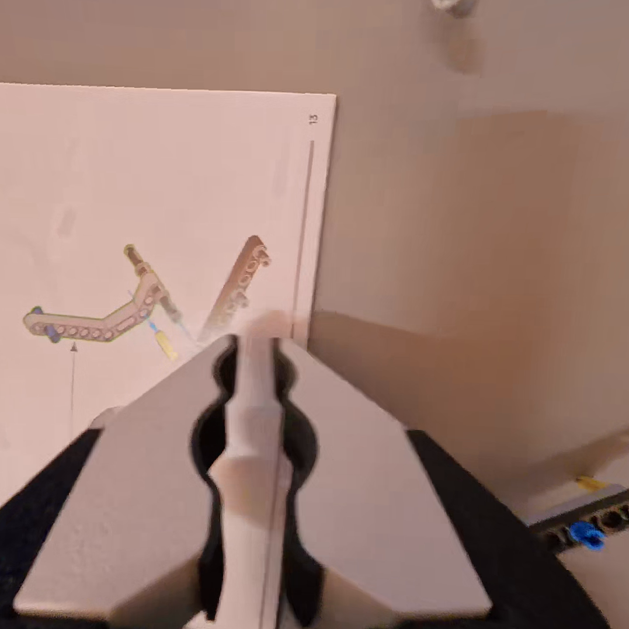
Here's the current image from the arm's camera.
How far away does the white booklet page at pixel (x=134, y=194) sit from the point where this was shot in inches? Digits only.
6.7
Does the gap between the lens and the surface at (x=432, y=353) exceed 10 inches?
No.
Determine the distance from the white booklet page at pixel (x=134, y=194) to the surface at (x=538, y=148). Use inches. Digits only.
5.3
Measure the surface at (x=432, y=353) to the surface at (x=144, y=487), straight line. Use inches. Digits only.
4.6
Estimate how far from the lens the surface at (x=516, y=362) is. Use inches. Digits only.
6.7
